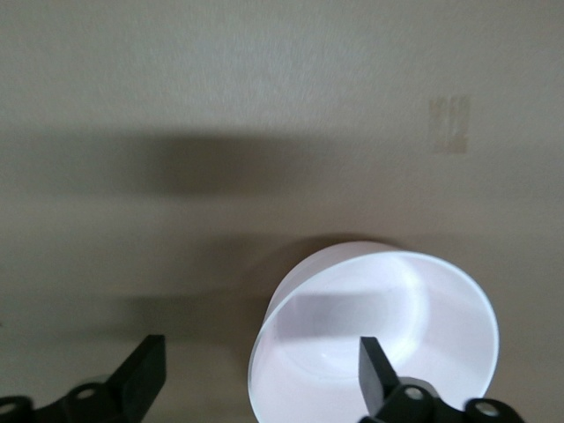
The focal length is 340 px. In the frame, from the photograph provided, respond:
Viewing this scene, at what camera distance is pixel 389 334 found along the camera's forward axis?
20.1 centimetres

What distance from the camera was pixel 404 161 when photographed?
0.579ft

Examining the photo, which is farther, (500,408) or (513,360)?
(513,360)

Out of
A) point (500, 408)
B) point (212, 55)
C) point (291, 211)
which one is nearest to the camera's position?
point (500, 408)

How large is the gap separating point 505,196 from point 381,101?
3.57 inches

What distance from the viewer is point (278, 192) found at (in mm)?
174

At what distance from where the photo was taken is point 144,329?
188 millimetres

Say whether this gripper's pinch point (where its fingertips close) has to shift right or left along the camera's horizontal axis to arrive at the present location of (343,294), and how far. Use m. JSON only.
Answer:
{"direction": "right", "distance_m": 0.043}

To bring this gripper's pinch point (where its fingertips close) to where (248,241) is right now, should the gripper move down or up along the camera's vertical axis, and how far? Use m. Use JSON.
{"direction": "up", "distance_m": 0.049}

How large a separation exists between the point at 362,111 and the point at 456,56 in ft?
0.172

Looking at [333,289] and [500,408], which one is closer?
[500,408]

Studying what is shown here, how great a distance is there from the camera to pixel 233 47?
0.501 ft

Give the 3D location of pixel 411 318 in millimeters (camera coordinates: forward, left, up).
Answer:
(198, -74, -60)

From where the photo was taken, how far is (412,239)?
0.190 meters

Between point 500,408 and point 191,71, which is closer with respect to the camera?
point 500,408

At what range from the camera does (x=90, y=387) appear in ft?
0.350

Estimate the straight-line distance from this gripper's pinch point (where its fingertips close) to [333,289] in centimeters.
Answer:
5.0

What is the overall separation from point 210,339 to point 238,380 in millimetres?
33

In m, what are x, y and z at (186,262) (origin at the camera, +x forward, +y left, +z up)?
(0.179, 0.052, -0.025)

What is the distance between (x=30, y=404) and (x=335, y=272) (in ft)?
0.448

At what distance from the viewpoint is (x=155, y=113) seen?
6.18 inches

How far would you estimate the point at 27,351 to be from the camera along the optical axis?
18.3 cm

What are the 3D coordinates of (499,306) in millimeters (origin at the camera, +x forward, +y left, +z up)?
(209, -133, -56)

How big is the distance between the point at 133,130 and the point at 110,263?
0.068 meters

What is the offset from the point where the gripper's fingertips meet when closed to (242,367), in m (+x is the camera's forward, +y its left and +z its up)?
(0.038, 0.015, -0.029)

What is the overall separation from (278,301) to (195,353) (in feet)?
0.235

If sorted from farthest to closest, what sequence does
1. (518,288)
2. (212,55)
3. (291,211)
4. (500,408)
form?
1. (518,288)
2. (291,211)
3. (212,55)
4. (500,408)
